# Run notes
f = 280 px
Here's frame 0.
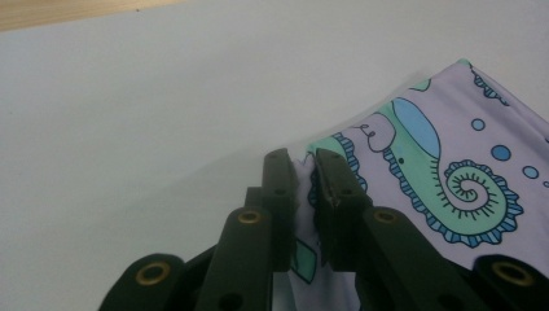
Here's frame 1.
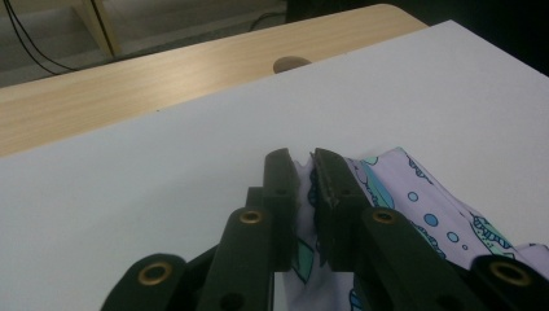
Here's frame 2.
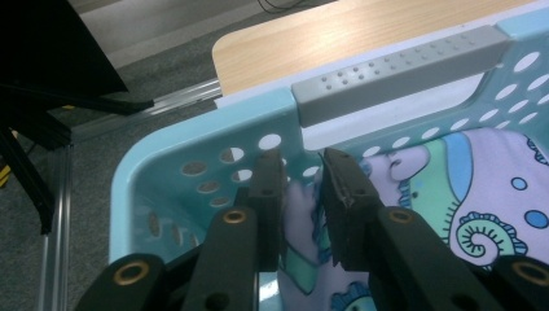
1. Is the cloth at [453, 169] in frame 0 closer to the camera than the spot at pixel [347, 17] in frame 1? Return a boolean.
True
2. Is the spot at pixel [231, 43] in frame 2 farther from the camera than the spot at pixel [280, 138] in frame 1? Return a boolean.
True
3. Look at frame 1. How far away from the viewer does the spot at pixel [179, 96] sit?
257 millimetres.
